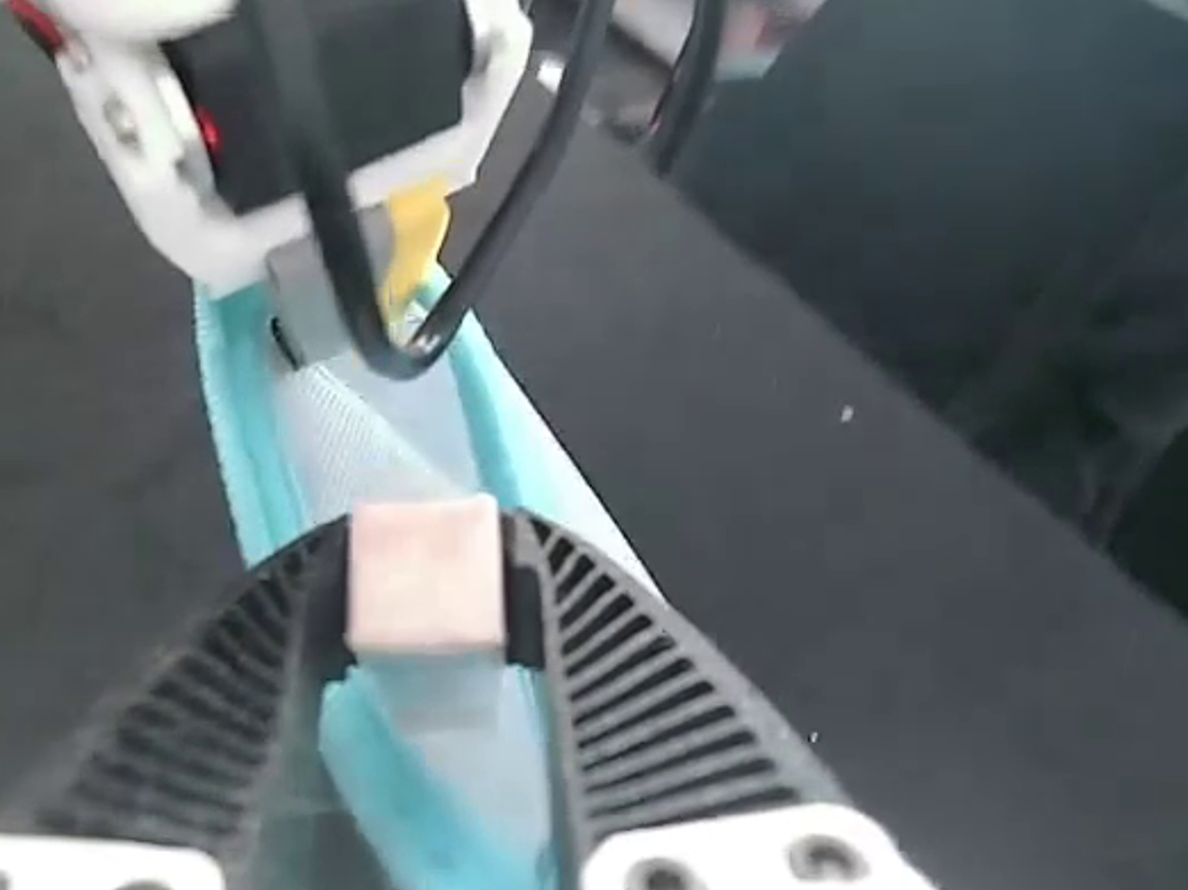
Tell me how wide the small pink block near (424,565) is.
17 millimeters wide.
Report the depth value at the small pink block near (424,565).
Looks like 118 millimeters.
